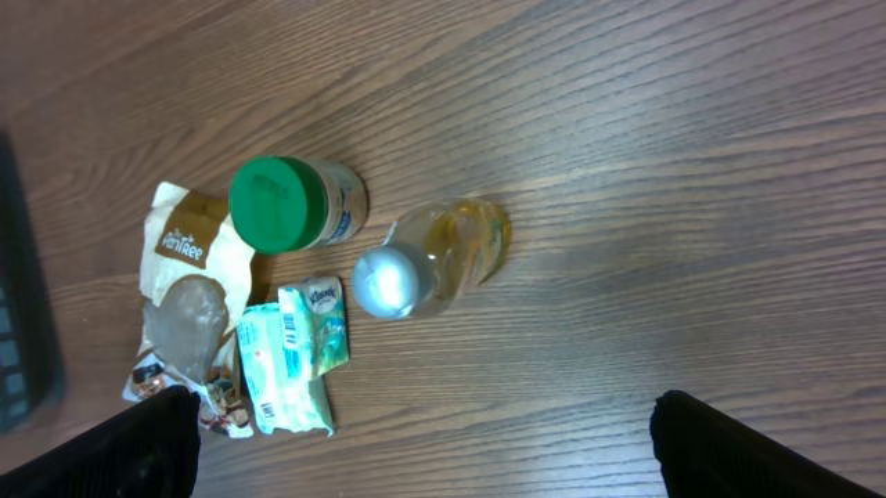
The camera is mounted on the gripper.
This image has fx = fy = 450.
Query: Does nudging the snack pouch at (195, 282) on its right side, as the camera sees it, move it closer or farther, relative to the bottle at (438, 256)?
Result: farther
Query: Suppose the robot picks up the bottle at (438, 256), then the snack pouch. Which way does its hand move between the picks, left or right?
Result: left
Query: If depth is the z coordinate along the optical axis, pointing away from the lens, is the depth of the snack pouch higher than that of the bottle at (438, 256)?
Result: yes
